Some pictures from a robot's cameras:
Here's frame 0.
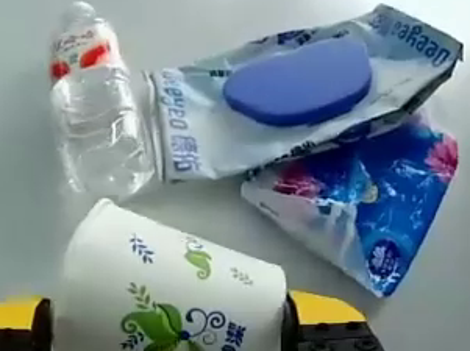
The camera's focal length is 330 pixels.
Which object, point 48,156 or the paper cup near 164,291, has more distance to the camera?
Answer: Point 48,156.
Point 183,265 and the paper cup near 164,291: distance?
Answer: Roughly 1.1 centimetres.
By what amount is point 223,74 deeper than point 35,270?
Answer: Roughly 6.6 centimetres.
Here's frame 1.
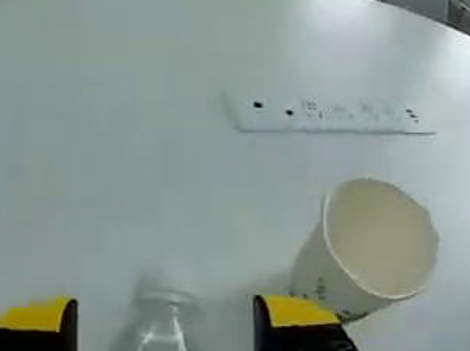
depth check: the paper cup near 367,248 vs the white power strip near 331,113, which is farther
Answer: The white power strip.
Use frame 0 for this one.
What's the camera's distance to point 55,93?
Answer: Roughly 17.6 centimetres.
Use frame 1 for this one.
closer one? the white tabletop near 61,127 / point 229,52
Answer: The white tabletop near 61,127.
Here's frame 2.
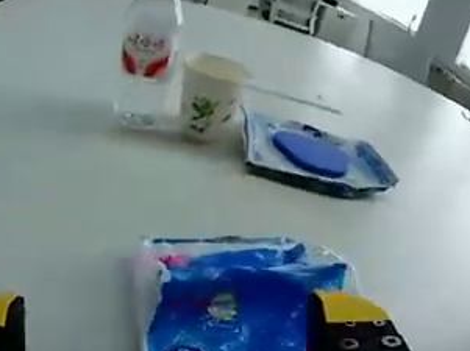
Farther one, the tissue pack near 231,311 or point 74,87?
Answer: Point 74,87.
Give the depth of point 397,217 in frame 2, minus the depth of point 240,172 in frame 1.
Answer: 12.1 centimetres.
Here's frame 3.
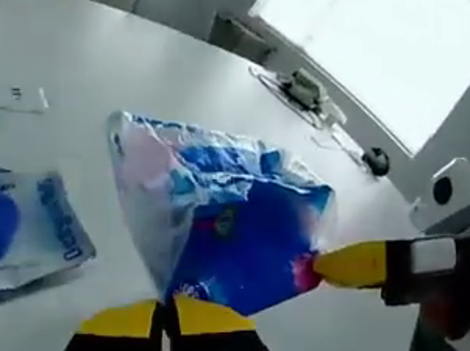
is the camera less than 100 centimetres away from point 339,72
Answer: No.
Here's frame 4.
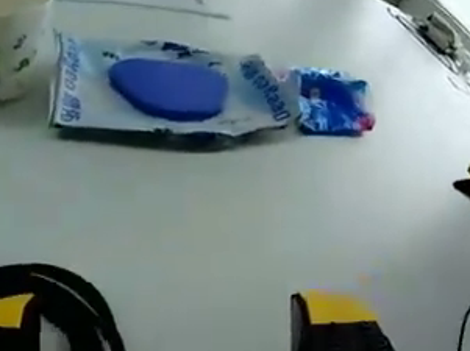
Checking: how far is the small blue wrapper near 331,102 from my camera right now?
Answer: Roughly 36.9 centimetres.
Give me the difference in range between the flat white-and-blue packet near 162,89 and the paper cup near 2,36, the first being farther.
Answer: Roughly 10.7 centimetres.
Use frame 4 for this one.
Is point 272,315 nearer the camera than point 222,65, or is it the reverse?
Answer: Point 272,315.
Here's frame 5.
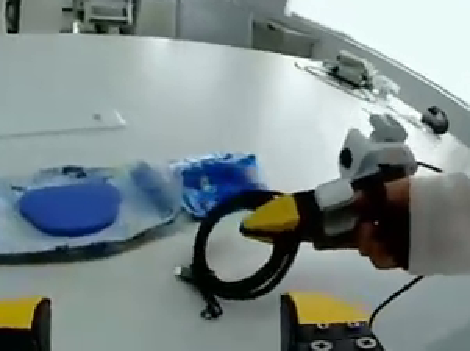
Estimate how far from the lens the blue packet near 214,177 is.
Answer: Roughly 42.2 centimetres.
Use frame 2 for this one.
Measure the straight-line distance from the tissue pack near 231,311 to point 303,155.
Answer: Roughly 24.0 centimetres.
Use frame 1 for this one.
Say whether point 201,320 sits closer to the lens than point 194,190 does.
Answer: Yes.
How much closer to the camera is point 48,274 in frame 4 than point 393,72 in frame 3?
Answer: 183.6 centimetres.
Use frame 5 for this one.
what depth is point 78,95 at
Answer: Roughly 52.7 centimetres.
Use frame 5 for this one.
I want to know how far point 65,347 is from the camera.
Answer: Roughly 19.8 centimetres.
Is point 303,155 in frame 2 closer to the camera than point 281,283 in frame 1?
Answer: No.
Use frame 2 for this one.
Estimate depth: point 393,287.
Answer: Roughly 28.7 centimetres.
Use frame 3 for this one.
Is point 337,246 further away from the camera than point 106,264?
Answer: Yes.
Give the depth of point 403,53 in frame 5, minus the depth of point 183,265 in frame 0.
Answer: 187.9 centimetres.
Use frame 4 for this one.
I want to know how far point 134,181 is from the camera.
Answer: Roughly 21.3 centimetres.
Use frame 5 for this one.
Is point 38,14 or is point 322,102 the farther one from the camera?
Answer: Point 38,14.
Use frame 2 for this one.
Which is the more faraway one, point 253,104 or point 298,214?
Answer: Point 253,104.
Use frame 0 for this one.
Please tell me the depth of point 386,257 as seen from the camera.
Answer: Roughly 16.3 centimetres.
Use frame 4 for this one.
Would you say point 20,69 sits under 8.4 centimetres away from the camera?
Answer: No.
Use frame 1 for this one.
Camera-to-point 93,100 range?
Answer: Roughly 28.1 centimetres.
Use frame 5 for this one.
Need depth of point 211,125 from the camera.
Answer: Roughly 58.9 centimetres.
